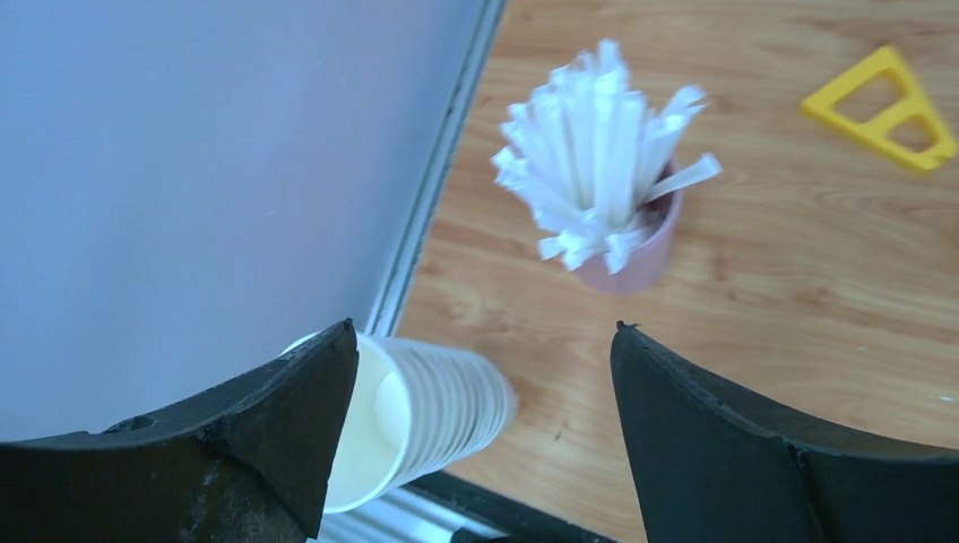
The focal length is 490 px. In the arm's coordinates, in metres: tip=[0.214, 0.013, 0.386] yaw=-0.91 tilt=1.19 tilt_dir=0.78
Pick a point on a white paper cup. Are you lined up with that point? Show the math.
White paper cup: at (434, 402)
Going straight down, the gripper lands at: (585, 392)
Gap right in the image ≈ -0.060 m
Gap up in the image ≈ -0.017 m
Image right, in the arm's axes = (cos(yaw), sin(yaw)) = (cos(-0.91), sin(-0.91)) = (0.614, -0.790)
Image up, in the arm's axes = (-sin(yaw), cos(yaw)) = (0.790, 0.614)
Move = gap right × image right + gap up × image up = -0.060 × (0.614, -0.790) + (-0.017) × (0.790, 0.614) = (-0.050, 0.037) m
Target = tip + move = (0.214, 0.013) + (-0.050, 0.037) = (0.164, 0.050) m
Distance to move = √((-0.050)² + 0.037²) = 0.062 m
Lined up (within 0.02 m)? 0.062 ≥ 0.02, so no
